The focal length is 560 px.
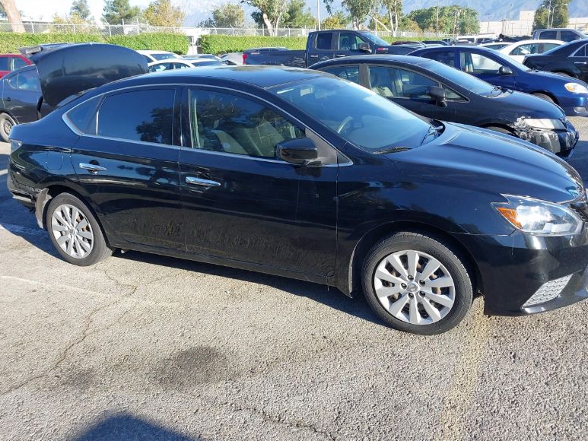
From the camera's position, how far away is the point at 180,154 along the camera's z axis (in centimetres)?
426

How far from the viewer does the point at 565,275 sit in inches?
136

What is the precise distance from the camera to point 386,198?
357 cm

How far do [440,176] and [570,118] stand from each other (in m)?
10.3

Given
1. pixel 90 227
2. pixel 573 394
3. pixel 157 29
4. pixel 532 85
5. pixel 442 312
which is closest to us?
pixel 573 394

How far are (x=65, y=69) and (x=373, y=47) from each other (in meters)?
12.4

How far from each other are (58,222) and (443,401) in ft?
12.3

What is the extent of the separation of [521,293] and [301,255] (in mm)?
1459

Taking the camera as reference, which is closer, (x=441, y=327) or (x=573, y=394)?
(x=573, y=394)

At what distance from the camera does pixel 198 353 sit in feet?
11.8

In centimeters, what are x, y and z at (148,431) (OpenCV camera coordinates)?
(-76, 111, 291)

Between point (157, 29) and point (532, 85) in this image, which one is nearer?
point (532, 85)

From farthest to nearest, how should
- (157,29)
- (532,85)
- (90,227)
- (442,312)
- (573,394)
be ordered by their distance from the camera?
(157,29)
(532,85)
(90,227)
(442,312)
(573,394)

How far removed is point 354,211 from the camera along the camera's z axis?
367 cm

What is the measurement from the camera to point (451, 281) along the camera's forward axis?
3498mm

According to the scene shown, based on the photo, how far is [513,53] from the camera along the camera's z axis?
17904 mm

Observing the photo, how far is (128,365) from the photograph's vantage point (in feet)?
11.6

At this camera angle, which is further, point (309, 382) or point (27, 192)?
point (27, 192)

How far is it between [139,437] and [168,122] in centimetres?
244

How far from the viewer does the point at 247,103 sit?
13.5ft

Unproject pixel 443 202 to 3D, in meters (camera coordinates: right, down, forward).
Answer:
(0.92, -0.11, 3.43)

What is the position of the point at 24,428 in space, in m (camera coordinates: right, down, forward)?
(-1.45, 1.12, 2.98)

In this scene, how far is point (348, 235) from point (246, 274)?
1331mm
